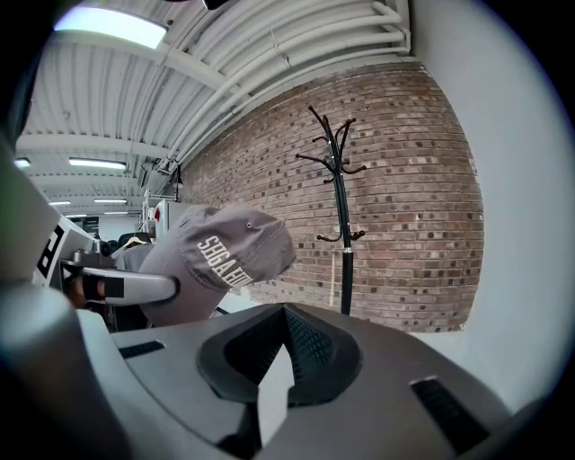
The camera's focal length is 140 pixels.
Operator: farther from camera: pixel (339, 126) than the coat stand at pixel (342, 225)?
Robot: yes
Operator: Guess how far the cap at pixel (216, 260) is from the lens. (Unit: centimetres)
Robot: 13.7 centimetres
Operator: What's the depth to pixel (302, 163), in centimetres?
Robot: 100.8 centimetres
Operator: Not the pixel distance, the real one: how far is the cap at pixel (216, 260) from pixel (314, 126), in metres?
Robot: 1.245 metres
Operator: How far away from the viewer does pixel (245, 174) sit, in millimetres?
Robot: 1329 millimetres
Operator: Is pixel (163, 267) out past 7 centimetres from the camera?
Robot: yes
